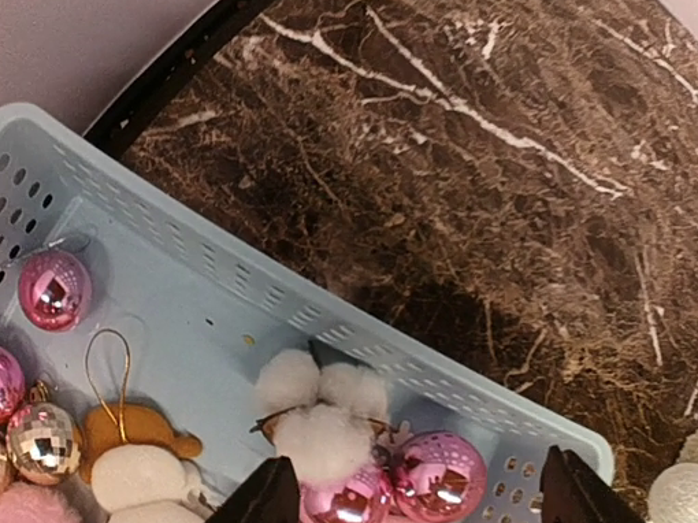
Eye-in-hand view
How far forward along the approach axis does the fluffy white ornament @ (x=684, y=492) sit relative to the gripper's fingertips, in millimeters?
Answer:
approx. 79 mm
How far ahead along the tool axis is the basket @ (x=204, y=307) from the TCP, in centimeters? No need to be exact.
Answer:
approx. 11 cm
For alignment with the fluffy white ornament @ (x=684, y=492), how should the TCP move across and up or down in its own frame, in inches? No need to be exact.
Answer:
7 in right, 6 in down
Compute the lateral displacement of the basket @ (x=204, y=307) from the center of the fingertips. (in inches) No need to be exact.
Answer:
4 in left
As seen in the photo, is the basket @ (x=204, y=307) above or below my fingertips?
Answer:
above
